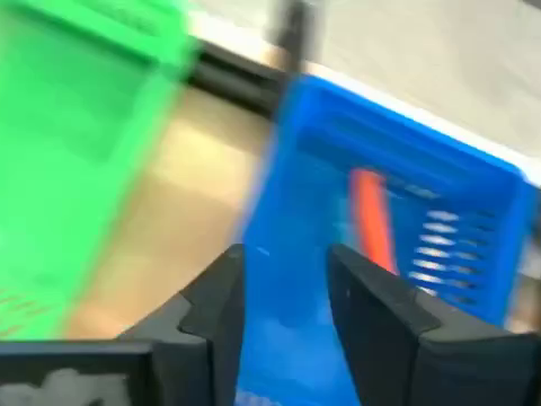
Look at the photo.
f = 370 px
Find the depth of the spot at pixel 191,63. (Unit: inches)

7 in.

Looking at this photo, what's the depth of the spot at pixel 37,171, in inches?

7 in.

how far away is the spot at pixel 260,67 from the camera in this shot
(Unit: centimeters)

19 cm.

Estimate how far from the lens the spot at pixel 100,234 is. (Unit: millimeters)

132 mm.

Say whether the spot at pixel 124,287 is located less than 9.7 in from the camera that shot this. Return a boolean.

True

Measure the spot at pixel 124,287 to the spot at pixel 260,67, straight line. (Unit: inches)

5 in.

